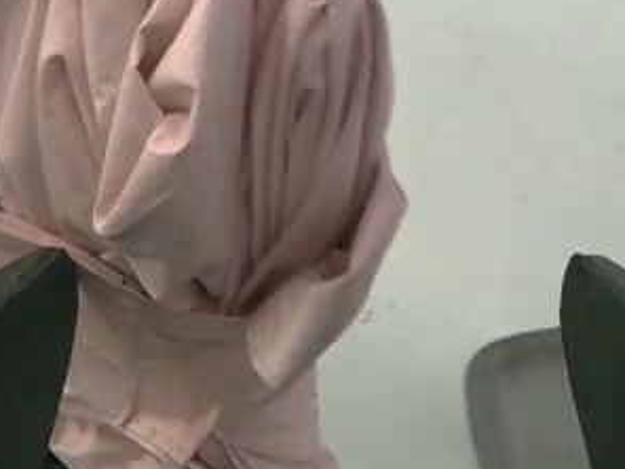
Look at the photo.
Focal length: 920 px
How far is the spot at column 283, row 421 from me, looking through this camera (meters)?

The depth at the spot at column 283, row 421 is 0.175 m.

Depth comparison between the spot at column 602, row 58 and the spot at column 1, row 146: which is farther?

In terms of distance to the camera, between the spot at column 602, row 58 and the spot at column 1, row 146 the larger belongs to the spot at column 602, row 58.

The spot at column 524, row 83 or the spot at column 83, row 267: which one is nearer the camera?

From the camera's viewpoint, the closer of the spot at column 524, row 83 and the spot at column 83, row 267 is the spot at column 83, row 267.

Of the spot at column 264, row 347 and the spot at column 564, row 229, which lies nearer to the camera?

Looking at the spot at column 264, row 347 and the spot at column 564, row 229, the camera sits closer to the spot at column 264, row 347.

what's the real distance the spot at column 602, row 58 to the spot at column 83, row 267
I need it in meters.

Measured in 3D, the distance from the spot at column 602, row 58 to the spot at column 83, row 267 is 0.424 m.

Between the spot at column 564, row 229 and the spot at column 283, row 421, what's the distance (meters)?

Between the spot at column 564, row 229 and the spot at column 283, row 421, the distance is 0.332 m.

